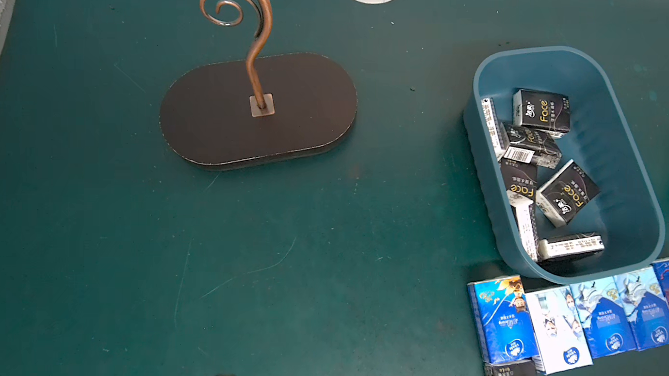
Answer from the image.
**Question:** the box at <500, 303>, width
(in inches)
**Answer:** 2.2 inches or so.

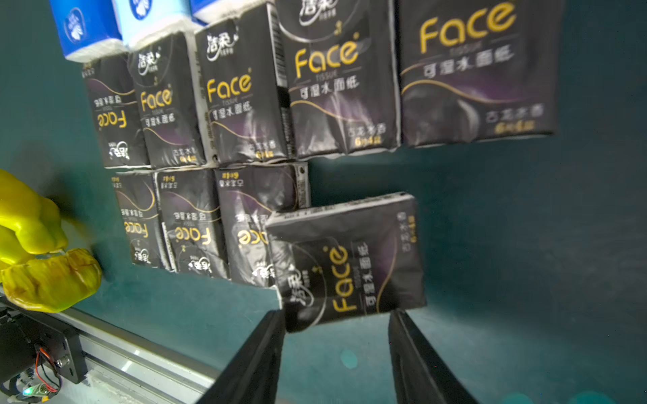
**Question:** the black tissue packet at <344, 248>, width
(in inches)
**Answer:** 2.3 inches or so.

